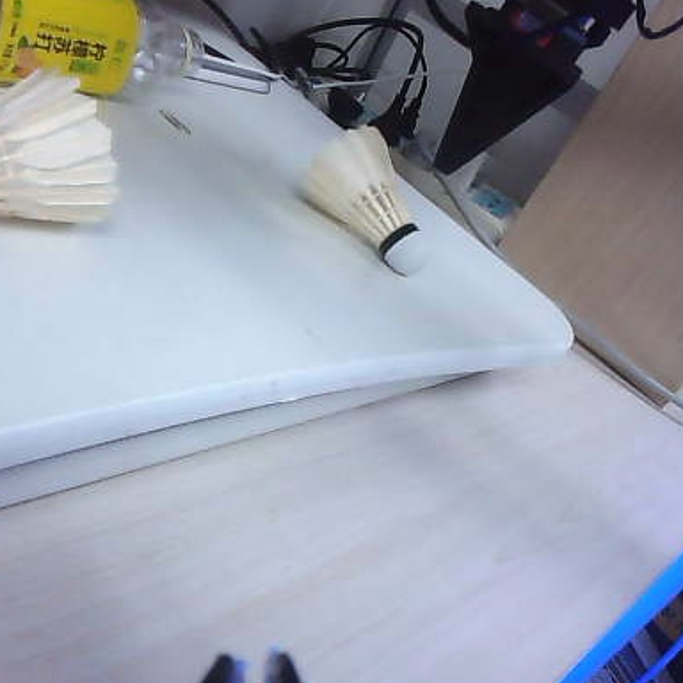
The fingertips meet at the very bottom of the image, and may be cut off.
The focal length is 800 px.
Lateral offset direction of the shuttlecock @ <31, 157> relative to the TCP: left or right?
left
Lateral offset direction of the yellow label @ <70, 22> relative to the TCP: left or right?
left
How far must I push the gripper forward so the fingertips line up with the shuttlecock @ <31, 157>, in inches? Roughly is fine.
9 in
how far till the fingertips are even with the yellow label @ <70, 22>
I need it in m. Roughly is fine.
0.39 m
